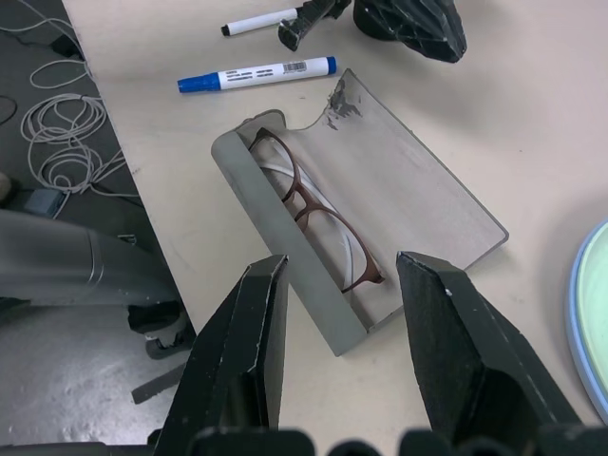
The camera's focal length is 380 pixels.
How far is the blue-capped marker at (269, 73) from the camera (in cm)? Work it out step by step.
Actual size ≈ 12.1 cm
Opposite edges: (177, 87), (336, 64)
Apparent size = √((336 − 177)² + (87 − 64)²) = 161 px
Depth = focal length × actual size / apparent size = 380 × 12.1 / 161 = 28.6 cm
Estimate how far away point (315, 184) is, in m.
0.246
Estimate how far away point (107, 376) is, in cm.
78.6
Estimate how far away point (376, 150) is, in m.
0.253
